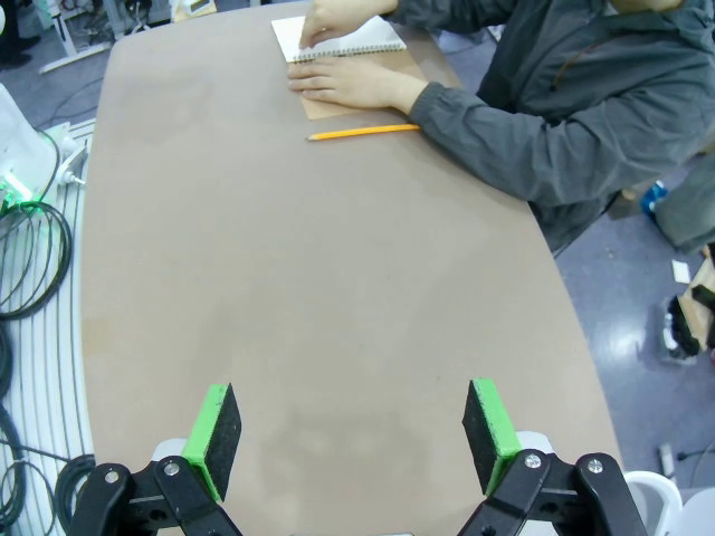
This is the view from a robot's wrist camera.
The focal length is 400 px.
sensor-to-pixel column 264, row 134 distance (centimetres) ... 52.1
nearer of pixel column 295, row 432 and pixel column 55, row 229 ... pixel column 295, row 432
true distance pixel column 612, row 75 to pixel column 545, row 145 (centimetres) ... 14.6
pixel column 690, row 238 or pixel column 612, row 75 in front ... pixel column 612, row 75
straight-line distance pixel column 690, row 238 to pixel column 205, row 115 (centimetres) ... 212.8
